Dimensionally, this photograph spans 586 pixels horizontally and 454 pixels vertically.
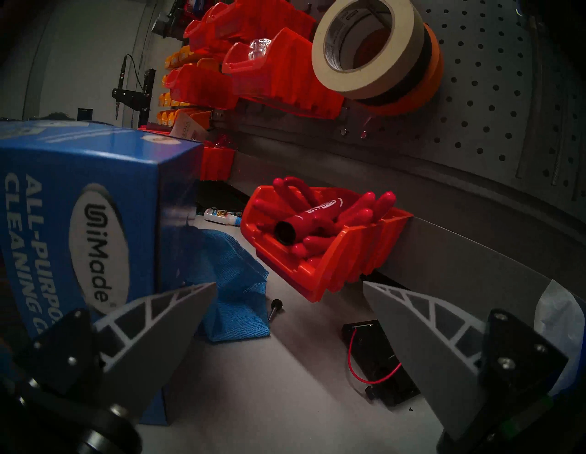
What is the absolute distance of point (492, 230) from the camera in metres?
0.215

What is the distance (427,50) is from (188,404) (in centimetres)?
36.8

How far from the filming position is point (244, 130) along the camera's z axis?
52.3 centimetres

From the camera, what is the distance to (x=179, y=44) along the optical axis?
1.300 metres

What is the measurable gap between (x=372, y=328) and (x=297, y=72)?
0.315m

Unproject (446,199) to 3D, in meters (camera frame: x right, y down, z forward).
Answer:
(0.188, -0.031, 0.248)

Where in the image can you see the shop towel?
(231, 285)

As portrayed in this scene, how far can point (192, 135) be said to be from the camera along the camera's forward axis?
0.568 m

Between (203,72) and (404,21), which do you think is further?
(203,72)

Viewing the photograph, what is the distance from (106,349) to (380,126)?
346mm

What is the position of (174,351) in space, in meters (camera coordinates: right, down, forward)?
(-0.042, 0.046, 0.075)

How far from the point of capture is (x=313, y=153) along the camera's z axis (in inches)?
15.20

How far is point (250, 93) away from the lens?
0.873ft

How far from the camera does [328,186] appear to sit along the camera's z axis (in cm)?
33.0

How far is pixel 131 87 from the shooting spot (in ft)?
6.156

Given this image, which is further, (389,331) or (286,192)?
(286,192)

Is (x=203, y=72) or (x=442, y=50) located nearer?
(x=442, y=50)

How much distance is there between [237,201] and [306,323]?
0.417 metres
